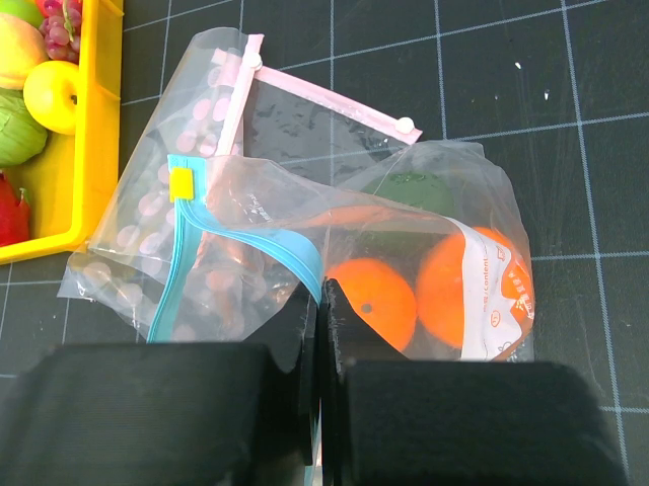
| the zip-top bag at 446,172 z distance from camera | 33.3 centimeters |
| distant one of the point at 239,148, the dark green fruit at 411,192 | the point at 239,148 |
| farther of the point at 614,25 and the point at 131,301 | the point at 131,301 |
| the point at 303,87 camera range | 40.2 centimeters |
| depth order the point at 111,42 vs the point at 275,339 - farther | the point at 111,42 |
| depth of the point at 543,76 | 33.1 centimeters |
